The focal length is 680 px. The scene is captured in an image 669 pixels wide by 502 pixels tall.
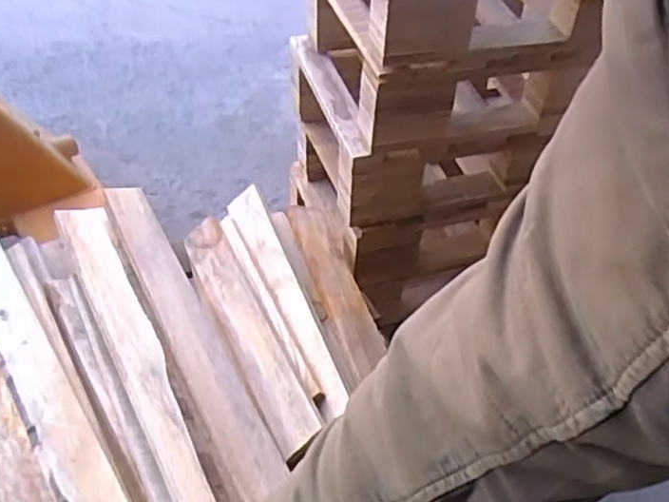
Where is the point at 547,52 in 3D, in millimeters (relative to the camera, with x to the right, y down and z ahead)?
(292, -271, 916)

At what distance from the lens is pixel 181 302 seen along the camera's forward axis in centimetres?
94.3

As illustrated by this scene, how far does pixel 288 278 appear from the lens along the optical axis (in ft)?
3.107

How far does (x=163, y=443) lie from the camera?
776 millimetres

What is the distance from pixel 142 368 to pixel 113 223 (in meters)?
0.294

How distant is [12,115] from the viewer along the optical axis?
1079mm

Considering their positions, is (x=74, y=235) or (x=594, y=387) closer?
(x=594, y=387)

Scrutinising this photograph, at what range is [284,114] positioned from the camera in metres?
1.663

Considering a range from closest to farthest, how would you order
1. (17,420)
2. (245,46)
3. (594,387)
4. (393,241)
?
(594,387) → (17,420) → (393,241) → (245,46)

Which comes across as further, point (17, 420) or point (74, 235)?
point (74, 235)

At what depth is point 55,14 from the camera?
1.768 meters

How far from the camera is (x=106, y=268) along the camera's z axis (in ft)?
3.157

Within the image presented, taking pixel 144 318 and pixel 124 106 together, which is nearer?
pixel 144 318

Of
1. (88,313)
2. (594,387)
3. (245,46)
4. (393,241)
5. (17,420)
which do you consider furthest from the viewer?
(245,46)

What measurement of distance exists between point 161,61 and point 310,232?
866 millimetres

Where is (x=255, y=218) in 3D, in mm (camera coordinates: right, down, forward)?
(-119, -49, 1033)

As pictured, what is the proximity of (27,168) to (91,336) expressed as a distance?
38.1cm

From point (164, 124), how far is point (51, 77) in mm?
297

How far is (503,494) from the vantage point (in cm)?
31.3

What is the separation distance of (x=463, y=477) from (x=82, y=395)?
611 millimetres

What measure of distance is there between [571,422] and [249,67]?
1.635m

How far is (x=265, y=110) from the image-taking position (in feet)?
5.455

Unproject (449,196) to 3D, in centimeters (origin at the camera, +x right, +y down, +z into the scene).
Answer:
(18.2, -8.7, 107.3)
